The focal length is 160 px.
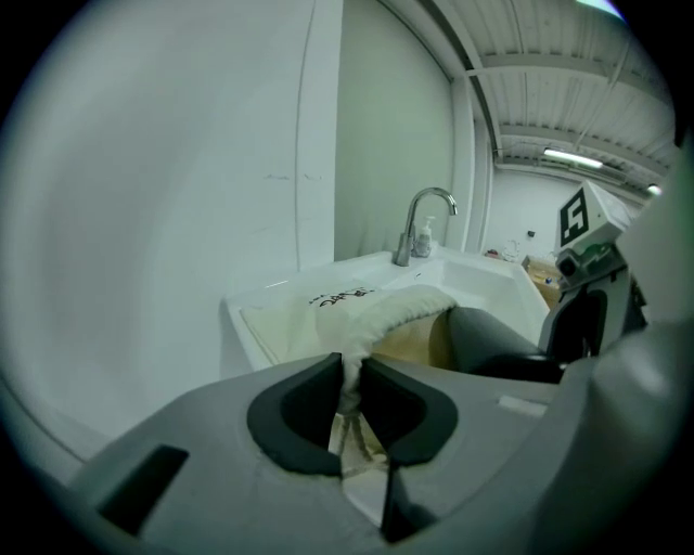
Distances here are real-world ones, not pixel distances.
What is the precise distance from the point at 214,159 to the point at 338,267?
1.092 feet

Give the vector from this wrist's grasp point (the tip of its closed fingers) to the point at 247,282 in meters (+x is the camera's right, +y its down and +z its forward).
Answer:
(-0.198, -0.040, 0.175)

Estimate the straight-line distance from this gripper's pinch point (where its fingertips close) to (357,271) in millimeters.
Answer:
329

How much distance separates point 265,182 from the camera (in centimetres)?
25.2

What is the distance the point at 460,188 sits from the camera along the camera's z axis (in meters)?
1.319

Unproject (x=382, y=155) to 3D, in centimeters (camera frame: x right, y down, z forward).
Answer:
(15.0, -51.6, 60.4)

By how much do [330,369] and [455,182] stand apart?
1921 mm

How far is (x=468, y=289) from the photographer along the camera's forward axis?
62.5 cm

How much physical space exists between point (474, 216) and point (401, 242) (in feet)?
7.748

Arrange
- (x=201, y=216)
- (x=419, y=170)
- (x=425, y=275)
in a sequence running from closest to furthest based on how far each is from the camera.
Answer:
(x=201, y=216) → (x=425, y=275) → (x=419, y=170)

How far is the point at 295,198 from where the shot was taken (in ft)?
0.977

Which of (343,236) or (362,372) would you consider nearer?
(362,372)

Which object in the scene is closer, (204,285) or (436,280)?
(204,285)

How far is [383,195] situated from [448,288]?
0.510m

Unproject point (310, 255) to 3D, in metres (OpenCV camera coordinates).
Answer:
(-0.082, -0.045, 0.359)

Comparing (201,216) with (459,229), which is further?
(459,229)

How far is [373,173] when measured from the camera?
23.65 inches

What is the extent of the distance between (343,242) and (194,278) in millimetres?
467

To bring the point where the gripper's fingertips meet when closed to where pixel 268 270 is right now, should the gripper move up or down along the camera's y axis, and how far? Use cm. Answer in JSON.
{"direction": "up", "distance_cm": 6.3}

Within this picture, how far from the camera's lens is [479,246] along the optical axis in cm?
248.4

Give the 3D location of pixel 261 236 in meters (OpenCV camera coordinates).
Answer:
(-0.158, -0.072, 0.280)

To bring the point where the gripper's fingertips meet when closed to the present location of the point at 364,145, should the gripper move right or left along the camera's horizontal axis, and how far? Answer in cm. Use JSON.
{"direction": "right", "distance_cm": 6.0}

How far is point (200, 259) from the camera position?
0.219 m

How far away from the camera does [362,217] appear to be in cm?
62.8

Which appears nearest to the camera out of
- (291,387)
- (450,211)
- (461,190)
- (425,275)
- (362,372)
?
(291,387)

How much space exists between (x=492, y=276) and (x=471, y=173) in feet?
4.416

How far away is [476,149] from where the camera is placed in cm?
164.6
